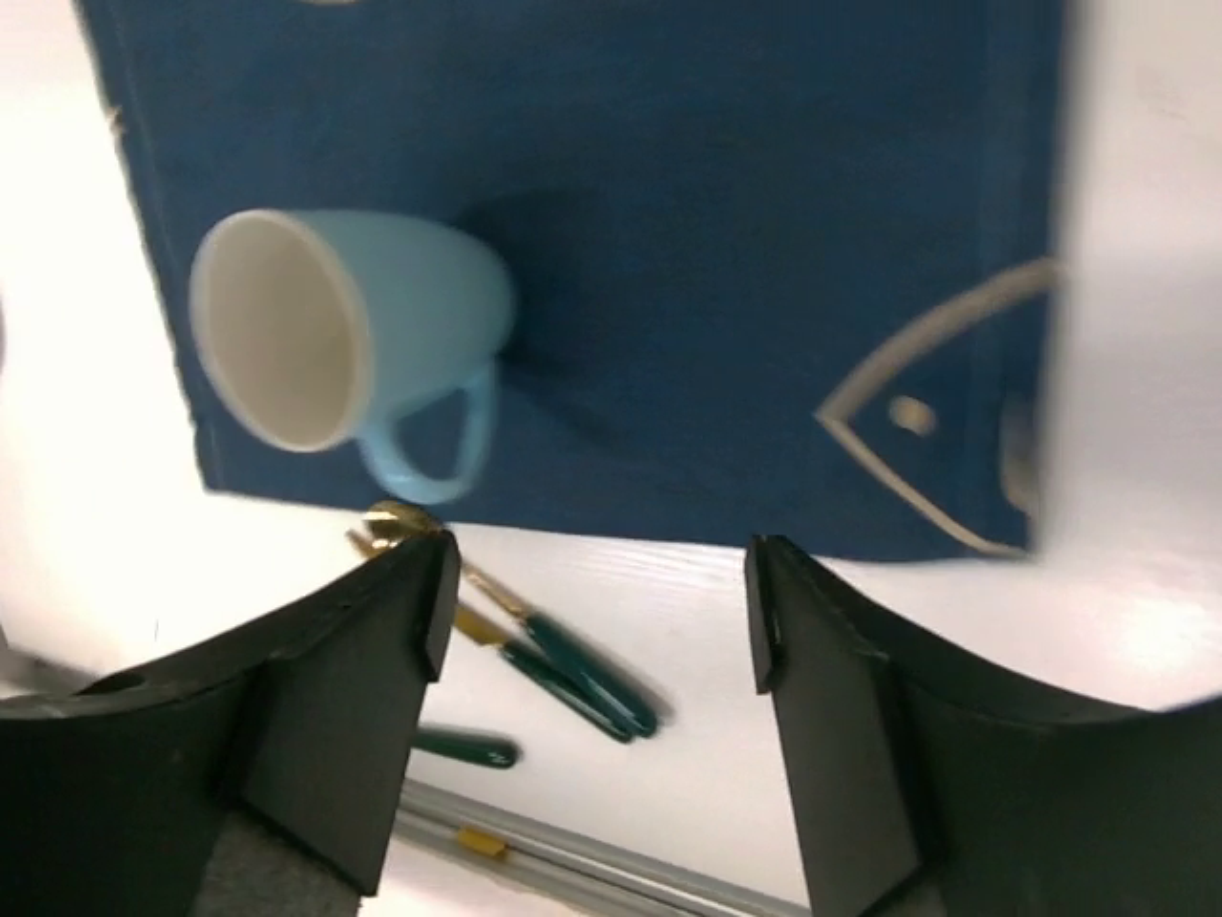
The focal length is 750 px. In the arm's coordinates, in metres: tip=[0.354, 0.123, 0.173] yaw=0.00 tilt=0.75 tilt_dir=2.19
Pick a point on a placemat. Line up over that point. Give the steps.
Placemat: at (766, 214)
Where the gripper would land: (810, 402)
Gap right in the picture ≈ -0.020 m
Gap up in the picture ≈ 0.066 m
Picture right, in the arm's axes = (cos(yaw), sin(yaw)) = (cos(0.00), sin(0.00)) = (1.000, 0.000)
Picture up, in the arm's axes = (-sin(yaw), cos(yaw)) = (0.000, 1.000)
Move = gap right × picture right + gap up × picture up = -0.020 × (1.000, 0.000) + 0.066 × (0.000, 1.000) = (-0.020, 0.066) m
Goal = tip + move = (0.354, 0.123) + (-0.020, 0.066) = (0.334, 0.189) m
Distance to move = √((-0.020)² + 0.066²) = 0.069 m
Lined up already (within 0.02 m)? 0.069 ≥ 0.02, so no
